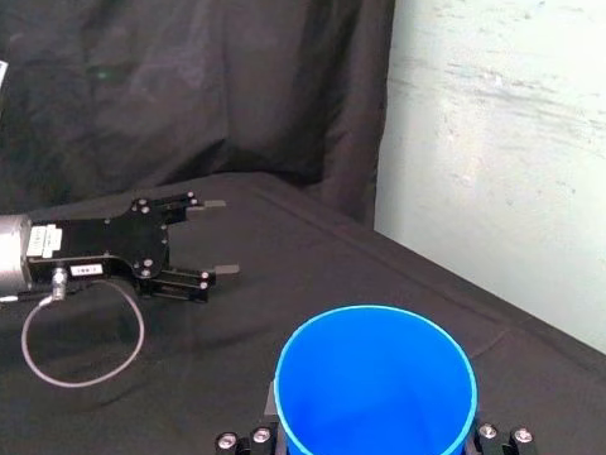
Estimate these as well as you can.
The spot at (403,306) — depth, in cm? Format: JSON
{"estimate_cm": 52.0}
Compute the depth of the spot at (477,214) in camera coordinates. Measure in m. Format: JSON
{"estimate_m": 0.870}
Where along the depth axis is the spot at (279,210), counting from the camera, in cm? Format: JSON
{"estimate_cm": 75.3}
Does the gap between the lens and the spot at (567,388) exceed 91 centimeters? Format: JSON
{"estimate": false}
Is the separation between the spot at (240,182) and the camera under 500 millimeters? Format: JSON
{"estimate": false}
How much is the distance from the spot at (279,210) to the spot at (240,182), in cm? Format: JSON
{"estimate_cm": 14.0}
